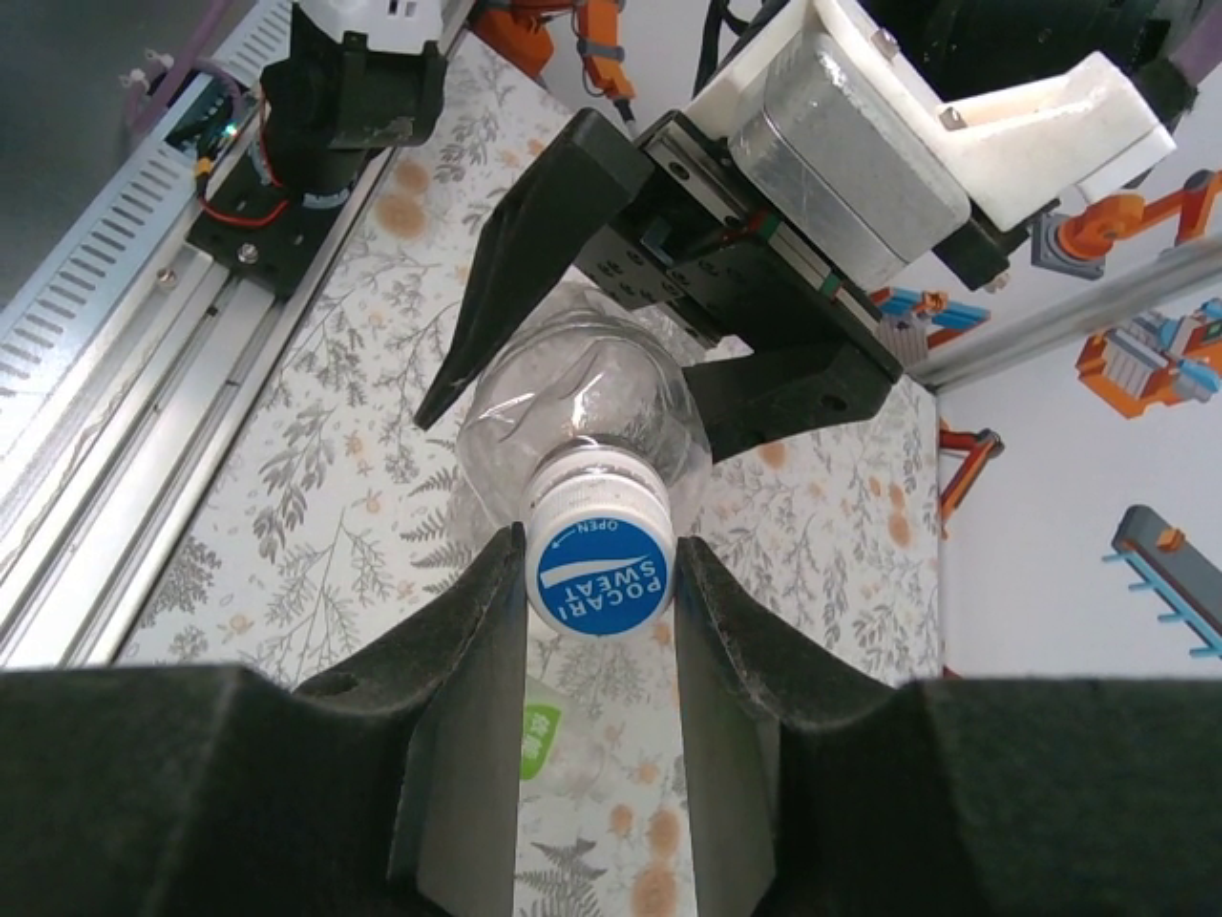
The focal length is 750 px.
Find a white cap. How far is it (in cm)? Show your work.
Location: (600, 533)
Opposite edges: (527, 542), (674, 542)
Span in pixels = 674 - 527 = 147 px
Real span ≈ 2.7 cm
Distance from the camera = focal length × real span / span in pixels = 750 × 2.7 / 147 = 13.8 cm
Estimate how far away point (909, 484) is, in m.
0.881
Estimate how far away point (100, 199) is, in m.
0.451
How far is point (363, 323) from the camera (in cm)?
52.9
